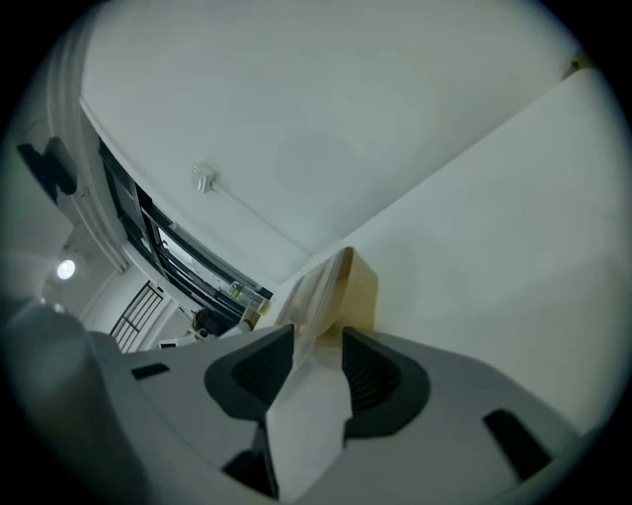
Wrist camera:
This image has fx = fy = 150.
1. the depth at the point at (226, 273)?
Around 151.8 centimetres
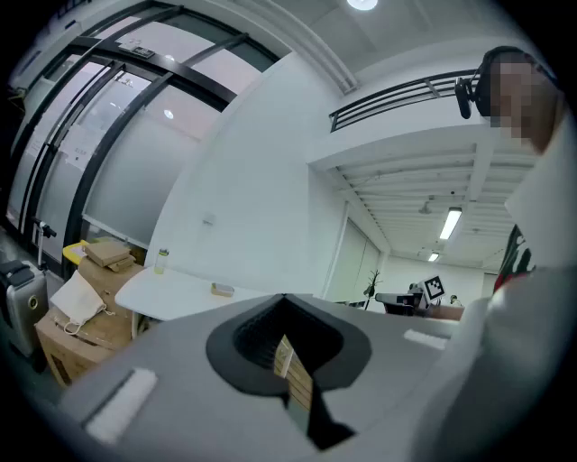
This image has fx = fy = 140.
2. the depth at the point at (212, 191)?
Around 107.3 centimetres
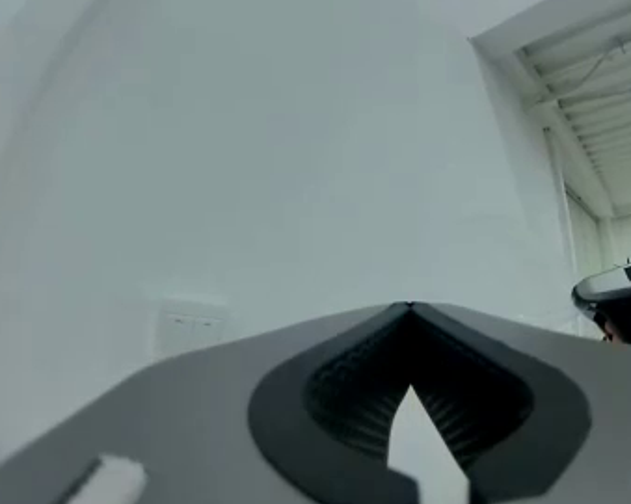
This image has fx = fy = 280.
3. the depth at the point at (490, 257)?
Around 82.2 centimetres
